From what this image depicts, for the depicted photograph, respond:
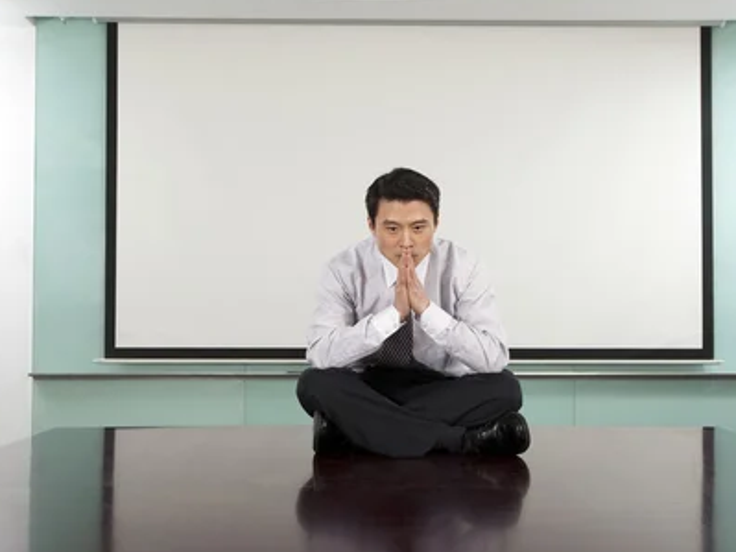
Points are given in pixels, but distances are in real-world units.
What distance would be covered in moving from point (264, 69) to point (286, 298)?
1.28m

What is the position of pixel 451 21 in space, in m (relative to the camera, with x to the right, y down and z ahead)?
(0.46, -1.41, 4.86)

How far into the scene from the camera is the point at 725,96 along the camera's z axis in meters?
4.89

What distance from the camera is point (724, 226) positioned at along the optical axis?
4.90 m

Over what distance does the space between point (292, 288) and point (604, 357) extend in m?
1.78

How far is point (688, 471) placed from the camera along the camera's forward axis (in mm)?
1968

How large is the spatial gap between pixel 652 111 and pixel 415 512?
3.93 metres

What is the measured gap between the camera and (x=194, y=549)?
1259 mm

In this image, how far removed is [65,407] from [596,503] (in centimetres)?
394

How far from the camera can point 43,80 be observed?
4903 mm

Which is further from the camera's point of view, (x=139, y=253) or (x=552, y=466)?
(x=139, y=253)

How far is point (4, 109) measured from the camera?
4.99 m

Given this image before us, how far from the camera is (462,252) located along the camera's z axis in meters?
3.02

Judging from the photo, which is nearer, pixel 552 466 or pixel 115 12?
pixel 552 466

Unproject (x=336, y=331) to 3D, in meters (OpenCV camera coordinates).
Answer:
(-0.10, 0.17, 2.74)

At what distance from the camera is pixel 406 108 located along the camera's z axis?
4.90 meters

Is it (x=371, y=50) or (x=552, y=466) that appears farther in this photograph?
(x=371, y=50)

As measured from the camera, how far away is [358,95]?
16.1ft

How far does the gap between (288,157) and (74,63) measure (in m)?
1.31

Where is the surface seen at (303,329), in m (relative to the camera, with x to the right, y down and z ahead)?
(-0.36, 0.30, 4.87)

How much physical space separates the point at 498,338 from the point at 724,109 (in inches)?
112
